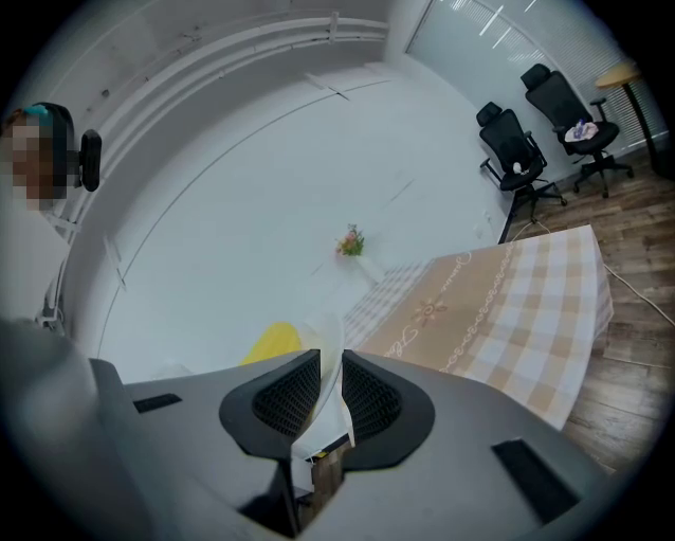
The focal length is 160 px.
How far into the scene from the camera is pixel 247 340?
0.839m

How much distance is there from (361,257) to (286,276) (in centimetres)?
44.0

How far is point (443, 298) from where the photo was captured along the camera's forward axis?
0.393 m

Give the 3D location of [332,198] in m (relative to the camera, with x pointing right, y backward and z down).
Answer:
(-0.029, -0.953, -0.451)

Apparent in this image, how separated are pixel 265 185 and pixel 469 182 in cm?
175.8

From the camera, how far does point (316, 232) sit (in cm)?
92.7

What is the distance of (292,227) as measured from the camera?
35.81 inches

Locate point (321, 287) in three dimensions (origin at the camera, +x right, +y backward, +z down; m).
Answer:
(-0.095, -0.914, 0.098)

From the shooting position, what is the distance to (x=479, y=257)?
0.375m

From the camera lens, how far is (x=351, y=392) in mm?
89

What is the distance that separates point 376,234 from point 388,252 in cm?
13.9

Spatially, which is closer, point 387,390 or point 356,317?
point 387,390

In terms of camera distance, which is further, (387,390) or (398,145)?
(398,145)

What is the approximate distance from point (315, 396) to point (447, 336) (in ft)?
1.053

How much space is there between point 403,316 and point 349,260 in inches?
20.59

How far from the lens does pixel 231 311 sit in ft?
2.741

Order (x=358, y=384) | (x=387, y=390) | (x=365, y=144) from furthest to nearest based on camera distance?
(x=365, y=144)
(x=358, y=384)
(x=387, y=390)

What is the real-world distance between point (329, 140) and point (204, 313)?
1.455 metres

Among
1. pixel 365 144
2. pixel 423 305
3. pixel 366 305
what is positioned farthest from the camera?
pixel 365 144

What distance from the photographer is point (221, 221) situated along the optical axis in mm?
852

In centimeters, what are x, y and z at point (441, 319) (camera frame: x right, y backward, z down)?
(25.3, -34.2, 11.8)

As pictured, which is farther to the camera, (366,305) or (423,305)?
(366,305)

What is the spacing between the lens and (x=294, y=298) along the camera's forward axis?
35.05 inches
